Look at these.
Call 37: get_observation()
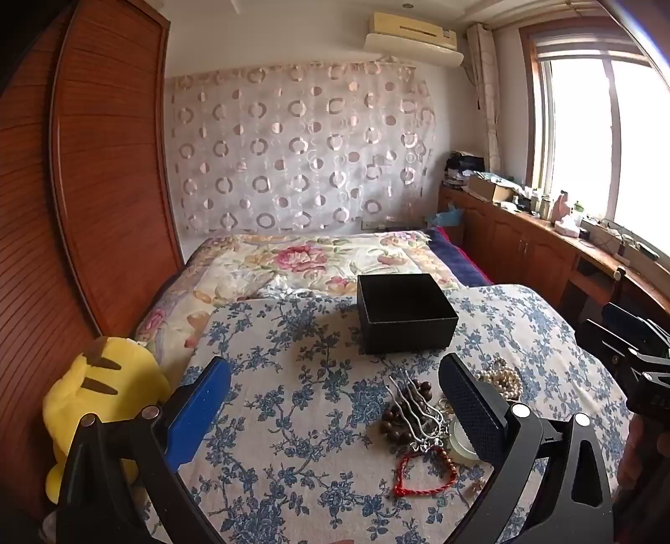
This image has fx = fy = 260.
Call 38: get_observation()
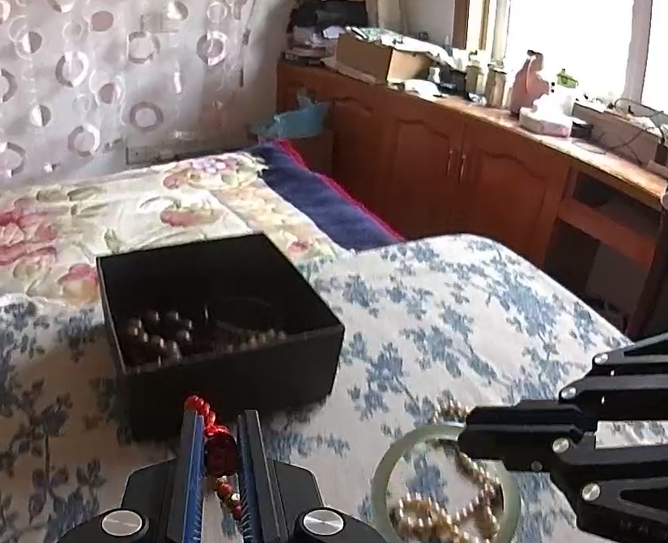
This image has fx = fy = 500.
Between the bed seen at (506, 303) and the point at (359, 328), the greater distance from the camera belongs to the bed seen at (506, 303).
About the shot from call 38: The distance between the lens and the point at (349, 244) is 1.1 metres.
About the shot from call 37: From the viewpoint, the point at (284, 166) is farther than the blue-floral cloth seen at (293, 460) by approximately 1.7 metres.
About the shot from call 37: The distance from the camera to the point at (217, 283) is 1.0 metres.
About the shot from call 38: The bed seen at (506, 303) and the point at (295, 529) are 0.4 metres apart.
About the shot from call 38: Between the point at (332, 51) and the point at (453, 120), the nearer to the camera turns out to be the point at (453, 120).
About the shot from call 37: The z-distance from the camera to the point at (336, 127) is 1.8 metres.
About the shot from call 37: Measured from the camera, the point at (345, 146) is 1.9 metres away.
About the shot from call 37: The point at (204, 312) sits 0.8 metres from the camera.
